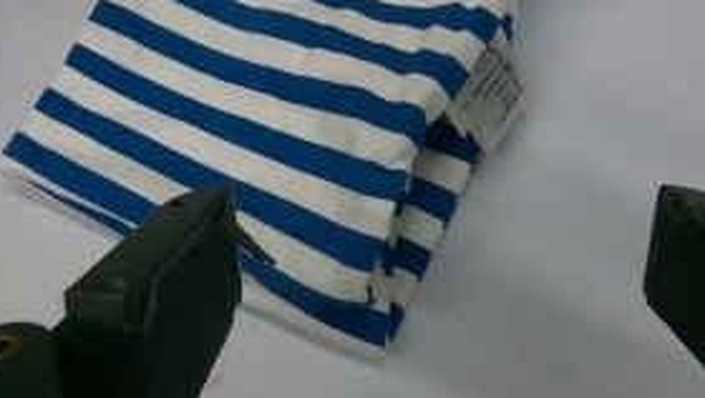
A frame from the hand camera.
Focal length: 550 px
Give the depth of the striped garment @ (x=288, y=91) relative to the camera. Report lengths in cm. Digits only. 16.9
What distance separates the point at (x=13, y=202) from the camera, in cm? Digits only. 19.9
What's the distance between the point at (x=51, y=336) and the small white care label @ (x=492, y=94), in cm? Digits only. 12.5
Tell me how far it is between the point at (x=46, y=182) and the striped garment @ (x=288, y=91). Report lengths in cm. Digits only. 8.5
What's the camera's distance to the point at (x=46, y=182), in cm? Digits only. 18.4
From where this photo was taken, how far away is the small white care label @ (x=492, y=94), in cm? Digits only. 15.5
